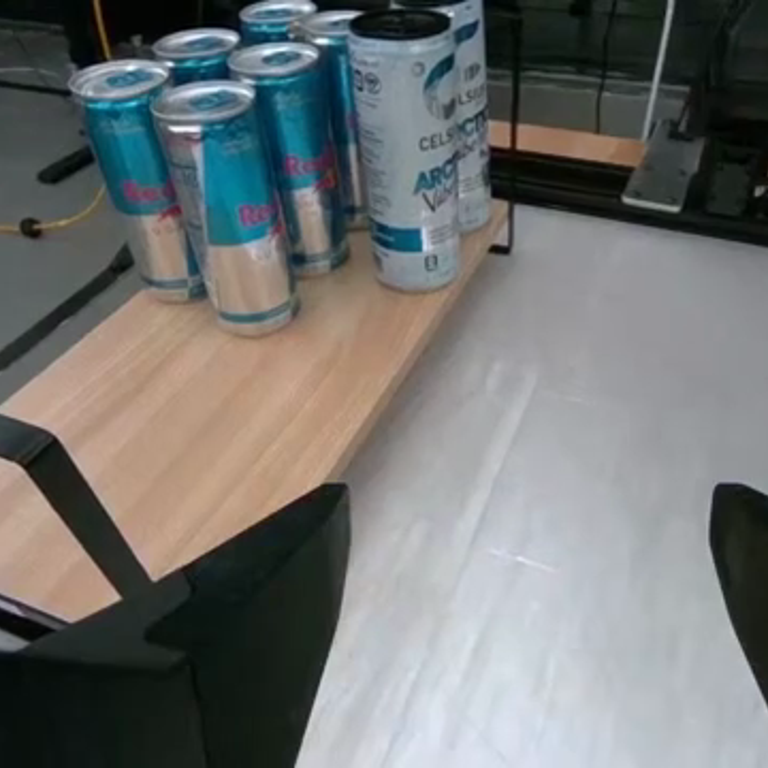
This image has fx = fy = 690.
the white-and-blue can seen at (203,109) real width: 4.9 centimeters.
max dimension of the white-and-blue can seen at (203,109): 13.6 centimeters.
camera-to-white can seen at (402,50) distance: 34.5 centimeters.
camera-to-white-and-blue can seen at (203,109) distance: 33.6 centimeters.
